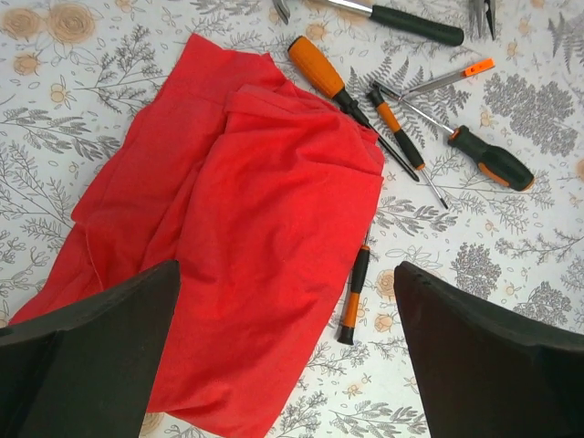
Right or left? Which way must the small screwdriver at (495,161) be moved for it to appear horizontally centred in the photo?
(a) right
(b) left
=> (b)
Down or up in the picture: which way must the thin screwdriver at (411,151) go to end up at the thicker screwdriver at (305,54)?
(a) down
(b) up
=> (b)
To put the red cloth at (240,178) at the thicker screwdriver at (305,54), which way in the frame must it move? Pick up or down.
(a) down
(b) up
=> (b)
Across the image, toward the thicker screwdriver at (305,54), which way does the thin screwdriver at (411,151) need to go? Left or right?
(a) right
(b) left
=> (b)
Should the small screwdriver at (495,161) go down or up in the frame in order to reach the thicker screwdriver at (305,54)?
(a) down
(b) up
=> (b)
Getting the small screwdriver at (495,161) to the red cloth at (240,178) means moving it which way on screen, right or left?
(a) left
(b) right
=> (a)
